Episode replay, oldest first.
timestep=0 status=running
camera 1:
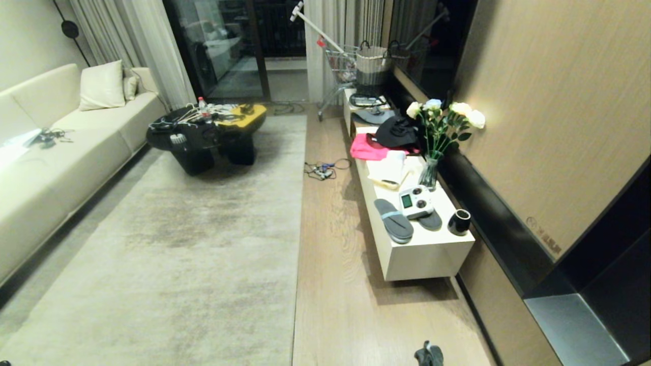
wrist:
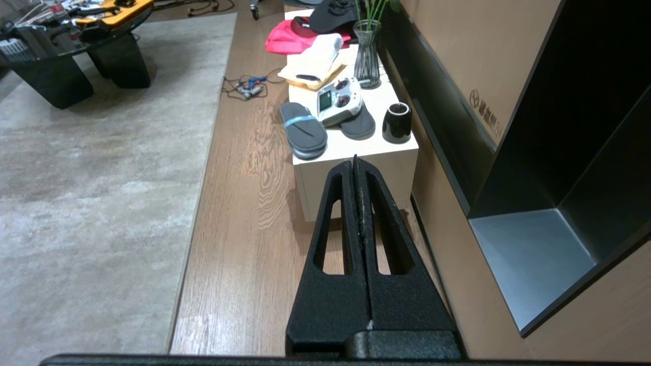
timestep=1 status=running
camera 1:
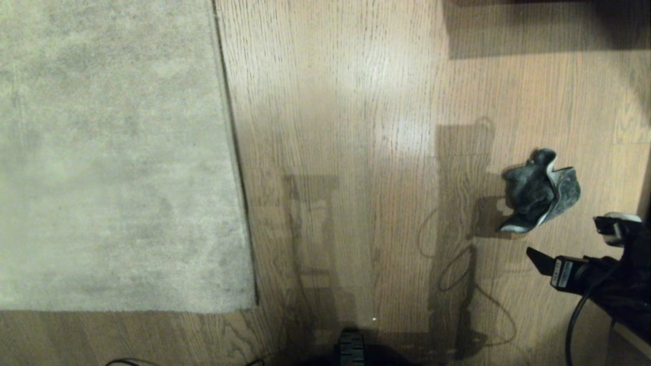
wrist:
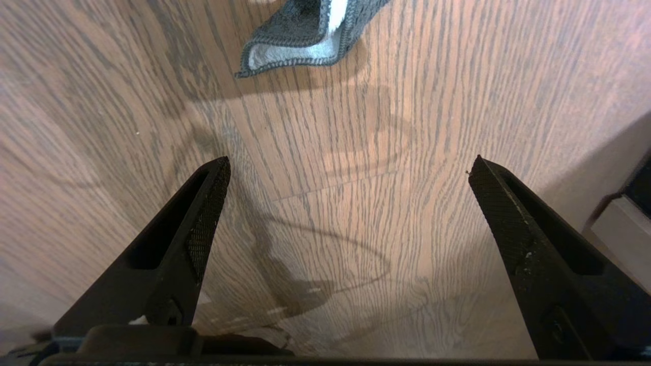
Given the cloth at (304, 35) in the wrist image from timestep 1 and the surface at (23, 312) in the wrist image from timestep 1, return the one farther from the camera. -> surface at (23, 312) in the wrist image from timestep 1
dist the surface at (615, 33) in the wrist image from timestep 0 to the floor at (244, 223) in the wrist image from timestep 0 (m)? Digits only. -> 1.19
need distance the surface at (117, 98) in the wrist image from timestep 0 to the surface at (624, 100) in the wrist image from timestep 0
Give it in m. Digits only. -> 2.34
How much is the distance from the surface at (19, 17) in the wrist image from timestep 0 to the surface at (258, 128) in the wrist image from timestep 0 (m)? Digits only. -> 1.48
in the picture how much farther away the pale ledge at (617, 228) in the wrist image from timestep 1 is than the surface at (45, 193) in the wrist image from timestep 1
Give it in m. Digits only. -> 0.13
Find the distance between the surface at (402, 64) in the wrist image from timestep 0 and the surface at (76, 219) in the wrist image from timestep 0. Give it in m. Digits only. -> 1.49
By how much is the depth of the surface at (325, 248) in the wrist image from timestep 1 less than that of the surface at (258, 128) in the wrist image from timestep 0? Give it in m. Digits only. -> 1.35
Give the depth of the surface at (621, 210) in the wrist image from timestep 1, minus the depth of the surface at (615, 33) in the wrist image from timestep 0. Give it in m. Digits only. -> -0.19
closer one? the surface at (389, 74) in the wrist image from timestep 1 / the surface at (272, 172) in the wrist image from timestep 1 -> surface at (389, 74) in the wrist image from timestep 1
